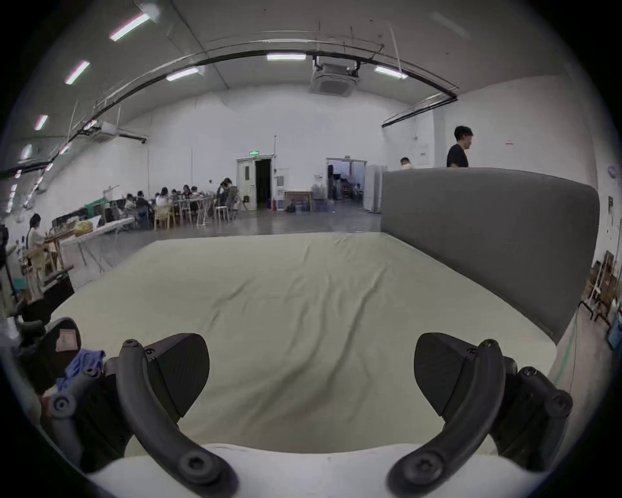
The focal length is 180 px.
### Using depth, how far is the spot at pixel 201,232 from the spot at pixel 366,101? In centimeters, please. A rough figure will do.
823

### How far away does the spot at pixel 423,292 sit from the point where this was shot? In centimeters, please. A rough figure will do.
58

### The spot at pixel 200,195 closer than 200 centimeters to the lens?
Nope

